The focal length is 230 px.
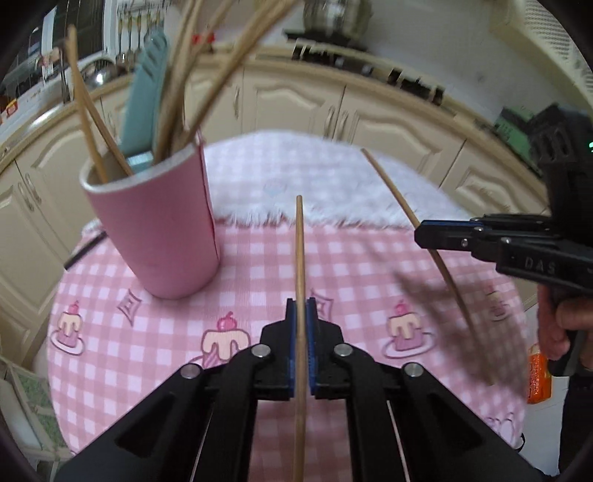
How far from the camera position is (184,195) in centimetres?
10.9

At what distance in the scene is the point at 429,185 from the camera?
0.321 meters

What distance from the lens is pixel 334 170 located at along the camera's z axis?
293 millimetres

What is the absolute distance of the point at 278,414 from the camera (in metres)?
0.121

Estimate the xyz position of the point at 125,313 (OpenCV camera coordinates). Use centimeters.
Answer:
(-14.1, 5.4, 14.1)

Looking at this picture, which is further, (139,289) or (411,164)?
(411,164)

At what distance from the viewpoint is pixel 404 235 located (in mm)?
240

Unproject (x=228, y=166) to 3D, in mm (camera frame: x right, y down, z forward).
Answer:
(-90, -104, 270)

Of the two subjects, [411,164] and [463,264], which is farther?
[411,164]

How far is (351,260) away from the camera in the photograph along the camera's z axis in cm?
20.8

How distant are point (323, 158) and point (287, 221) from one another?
0.142m

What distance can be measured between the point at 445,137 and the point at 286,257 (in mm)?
653

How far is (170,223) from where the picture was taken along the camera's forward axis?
0.111 m

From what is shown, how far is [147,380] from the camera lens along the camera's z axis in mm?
115

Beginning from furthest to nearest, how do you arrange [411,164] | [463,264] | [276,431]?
[411,164] → [463,264] → [276,431]

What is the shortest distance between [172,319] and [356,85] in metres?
0.731

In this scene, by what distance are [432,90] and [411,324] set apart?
93.3 centimetres

